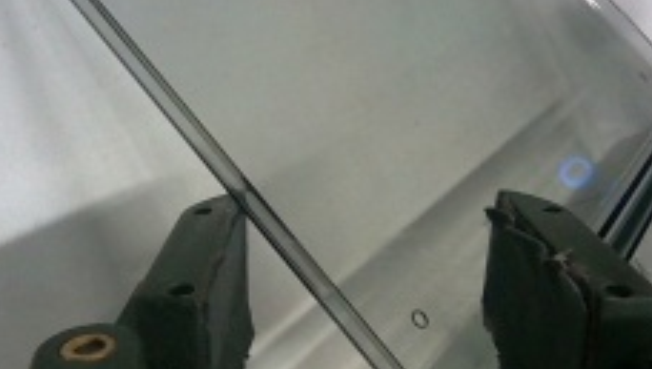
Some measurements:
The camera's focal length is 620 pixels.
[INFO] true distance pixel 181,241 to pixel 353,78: 90 millimetres
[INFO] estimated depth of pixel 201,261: 77 millimetres
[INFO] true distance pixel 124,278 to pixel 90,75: 37 millimetres
